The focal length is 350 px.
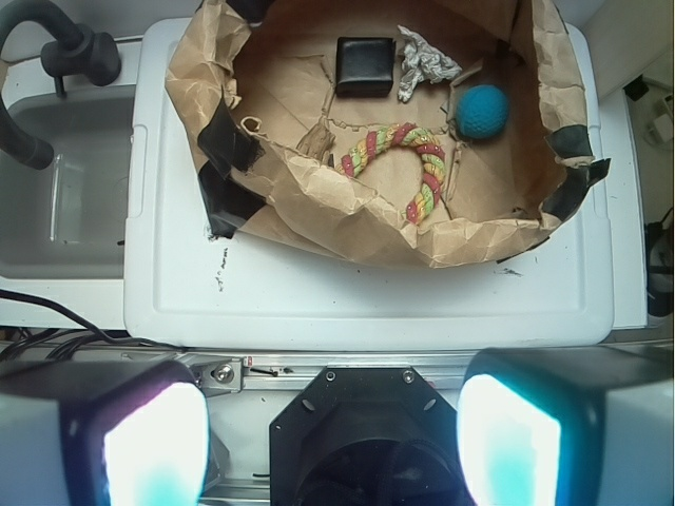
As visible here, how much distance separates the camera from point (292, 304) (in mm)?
286

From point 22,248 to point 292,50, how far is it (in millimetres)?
305

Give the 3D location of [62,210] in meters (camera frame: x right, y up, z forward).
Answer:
(-0.232, 0.043, 0.298)

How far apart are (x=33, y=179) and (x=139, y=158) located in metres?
0.110

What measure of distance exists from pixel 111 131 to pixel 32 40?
13.4 cm

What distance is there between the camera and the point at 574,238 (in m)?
0.288

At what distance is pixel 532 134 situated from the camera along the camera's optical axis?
27.2 cm

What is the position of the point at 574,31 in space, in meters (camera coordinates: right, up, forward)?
(0.224, 0.201, 0.278)

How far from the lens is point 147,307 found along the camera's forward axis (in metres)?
0.285

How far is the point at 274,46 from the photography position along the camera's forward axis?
30.9 cm

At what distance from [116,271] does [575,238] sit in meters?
0.396

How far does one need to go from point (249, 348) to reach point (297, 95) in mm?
223

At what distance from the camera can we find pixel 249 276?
11.34 inches

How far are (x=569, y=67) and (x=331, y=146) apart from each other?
6.95 inches

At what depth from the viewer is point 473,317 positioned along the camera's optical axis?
284 millimetres

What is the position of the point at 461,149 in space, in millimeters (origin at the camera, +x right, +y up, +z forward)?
(122, 94, 296)

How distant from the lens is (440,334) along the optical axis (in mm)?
283

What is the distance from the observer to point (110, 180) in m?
0.300
